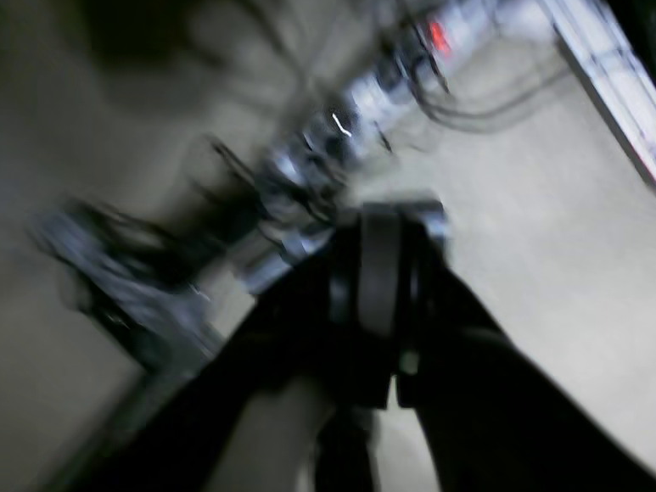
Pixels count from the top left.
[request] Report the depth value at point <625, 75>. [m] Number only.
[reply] 0.555
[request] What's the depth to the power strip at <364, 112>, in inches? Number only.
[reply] 25.0
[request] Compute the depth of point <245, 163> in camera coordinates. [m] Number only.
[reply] 0.770
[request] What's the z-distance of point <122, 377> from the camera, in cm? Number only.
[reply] 93.4
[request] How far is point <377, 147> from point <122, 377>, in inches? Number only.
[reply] 26.2
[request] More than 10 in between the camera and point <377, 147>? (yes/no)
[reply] yes
